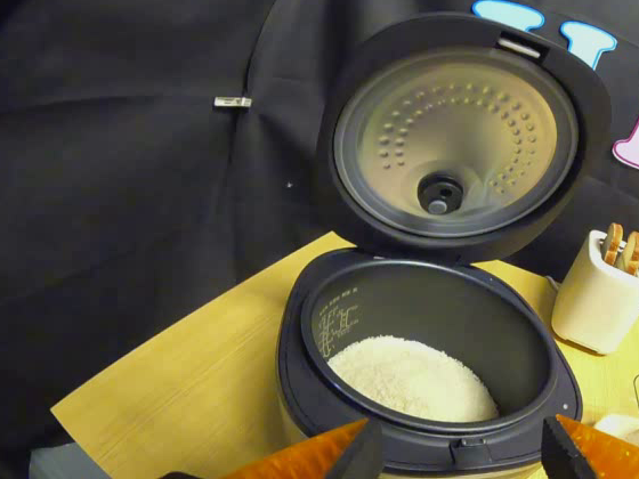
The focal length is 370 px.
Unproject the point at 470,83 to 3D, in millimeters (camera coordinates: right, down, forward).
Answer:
(100, -134, 231)

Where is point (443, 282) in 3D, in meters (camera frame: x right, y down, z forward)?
(0.121, 0.048, 0.342)

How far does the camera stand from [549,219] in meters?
0.292

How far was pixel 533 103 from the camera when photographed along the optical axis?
225mm

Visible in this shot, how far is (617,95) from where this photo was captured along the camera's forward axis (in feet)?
1.698

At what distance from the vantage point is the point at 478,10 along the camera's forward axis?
2.023ft

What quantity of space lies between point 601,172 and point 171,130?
953 millimetres

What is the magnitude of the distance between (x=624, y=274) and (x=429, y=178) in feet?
1.183

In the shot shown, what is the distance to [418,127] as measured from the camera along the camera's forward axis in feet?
0.896

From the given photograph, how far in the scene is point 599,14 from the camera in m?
0.474

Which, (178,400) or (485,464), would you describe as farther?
(178,400)

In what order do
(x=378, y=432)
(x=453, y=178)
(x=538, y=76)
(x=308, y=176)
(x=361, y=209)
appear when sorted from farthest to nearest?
(x=308, y=176), (x=361, y=209), (x=453, y=178), (x=538, y=76), (x=378, y=432)

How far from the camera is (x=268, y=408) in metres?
0.338

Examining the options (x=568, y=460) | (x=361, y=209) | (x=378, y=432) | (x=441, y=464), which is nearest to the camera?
(x=568, y=460)

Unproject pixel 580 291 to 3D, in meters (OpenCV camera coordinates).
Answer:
(0.385, 0.090, 0.439)

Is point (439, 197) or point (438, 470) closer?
point (438, 470)

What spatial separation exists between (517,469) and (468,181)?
265 mm

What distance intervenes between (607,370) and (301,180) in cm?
81.7

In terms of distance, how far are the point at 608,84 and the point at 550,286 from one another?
0.526 metres

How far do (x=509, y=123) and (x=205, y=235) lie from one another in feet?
2.801

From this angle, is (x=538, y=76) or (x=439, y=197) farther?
(x=439, y=197)

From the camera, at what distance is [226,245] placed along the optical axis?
3.341 feet

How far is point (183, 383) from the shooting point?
0.354 m
